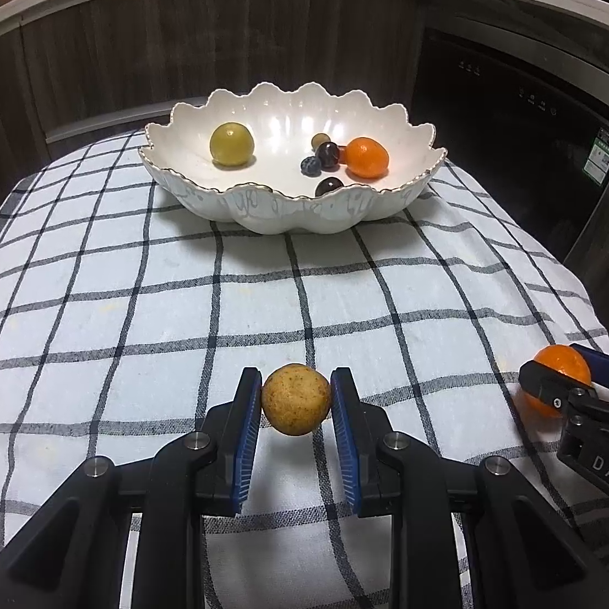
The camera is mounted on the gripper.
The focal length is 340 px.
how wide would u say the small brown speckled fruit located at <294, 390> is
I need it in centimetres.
2.4 centimetres
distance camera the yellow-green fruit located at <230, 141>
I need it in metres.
0.315 metres
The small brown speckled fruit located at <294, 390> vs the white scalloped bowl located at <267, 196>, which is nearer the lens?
the small brown speckled fruit
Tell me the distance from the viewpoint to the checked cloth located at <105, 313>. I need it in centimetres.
21.3 centimetres
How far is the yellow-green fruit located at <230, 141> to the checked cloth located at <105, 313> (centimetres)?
20.7 centimetres
